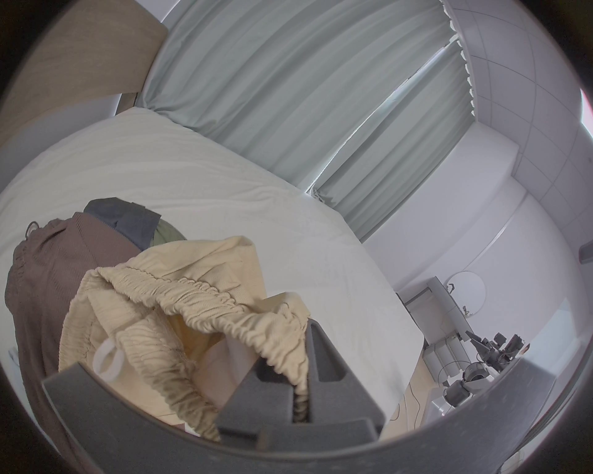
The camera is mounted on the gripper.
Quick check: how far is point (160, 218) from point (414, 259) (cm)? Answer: Estimated: 252.5 cm.
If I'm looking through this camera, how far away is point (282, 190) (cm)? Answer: Depth: 100.5 cm.
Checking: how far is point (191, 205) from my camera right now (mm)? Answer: 379 mm.
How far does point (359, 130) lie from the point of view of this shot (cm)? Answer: 111.1 cm or so.
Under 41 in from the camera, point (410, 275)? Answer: No.
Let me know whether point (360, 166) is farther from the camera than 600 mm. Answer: Yes.
